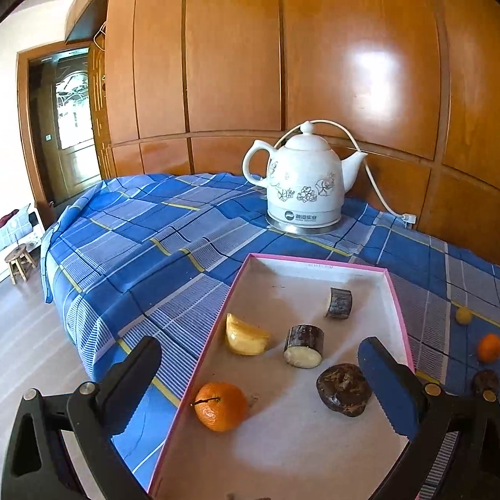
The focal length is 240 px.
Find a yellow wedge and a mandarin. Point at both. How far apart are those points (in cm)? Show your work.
Yellow wedge: at (245, 334), depth ≈ 21.2 cm
Mandarin: at (220, 405), depth ≈ 14.9 cm
Difference across the image ≈ 4.1 cm
Depth difference = 21.2 − 14.9 = 6.3 cm
Distance = √(difference across the image² + depth difference²) = √(4.1² + 6.3²) = 7.5 cm
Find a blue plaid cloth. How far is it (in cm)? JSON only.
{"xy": [169, 246], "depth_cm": 38.7}
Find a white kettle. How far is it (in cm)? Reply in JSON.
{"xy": [303, 184], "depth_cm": 37.1}
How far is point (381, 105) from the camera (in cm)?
37.1
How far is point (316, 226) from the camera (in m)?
0.415
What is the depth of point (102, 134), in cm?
171.8
